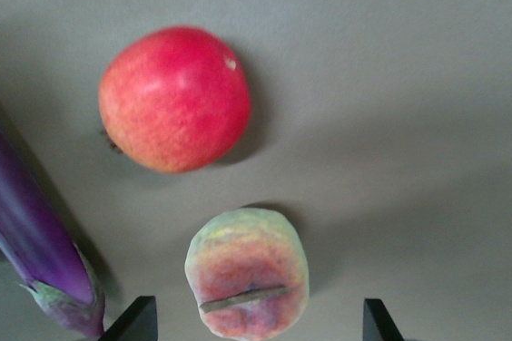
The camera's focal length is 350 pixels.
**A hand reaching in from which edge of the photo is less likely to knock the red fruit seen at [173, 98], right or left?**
Right

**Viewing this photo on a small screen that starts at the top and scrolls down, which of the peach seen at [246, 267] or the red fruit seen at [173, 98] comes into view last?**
The peach

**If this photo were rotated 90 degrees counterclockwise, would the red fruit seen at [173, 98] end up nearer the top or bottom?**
Bottom

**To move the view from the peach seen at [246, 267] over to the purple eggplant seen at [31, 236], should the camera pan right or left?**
Left

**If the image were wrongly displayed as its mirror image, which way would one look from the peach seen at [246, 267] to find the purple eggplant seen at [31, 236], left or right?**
Right

